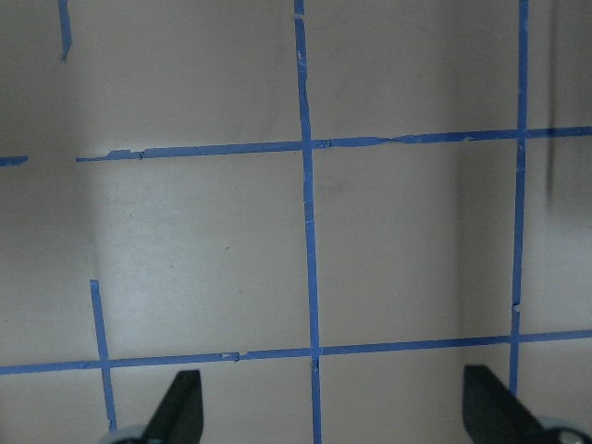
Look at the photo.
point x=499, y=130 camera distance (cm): 47
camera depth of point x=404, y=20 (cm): 45
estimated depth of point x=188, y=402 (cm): 13
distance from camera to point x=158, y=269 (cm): 48
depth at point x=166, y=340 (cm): 50
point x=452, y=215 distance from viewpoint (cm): 48
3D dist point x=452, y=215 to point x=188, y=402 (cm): 42
